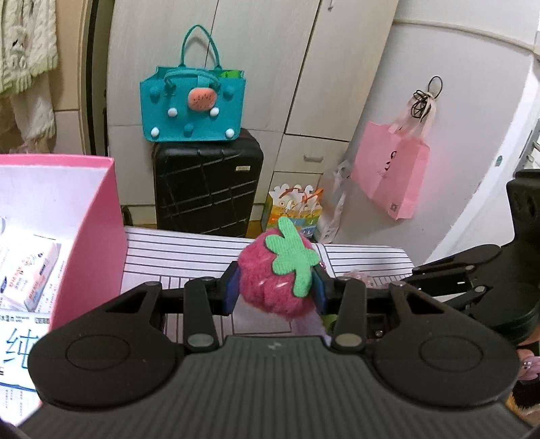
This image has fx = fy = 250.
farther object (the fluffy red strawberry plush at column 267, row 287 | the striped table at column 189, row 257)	striped table
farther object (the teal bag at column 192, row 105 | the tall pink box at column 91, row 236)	teal bag
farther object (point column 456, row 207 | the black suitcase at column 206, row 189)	black suitcase at column 206, row 189
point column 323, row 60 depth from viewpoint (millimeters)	828
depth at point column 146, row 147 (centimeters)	84.8
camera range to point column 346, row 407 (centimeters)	3.6
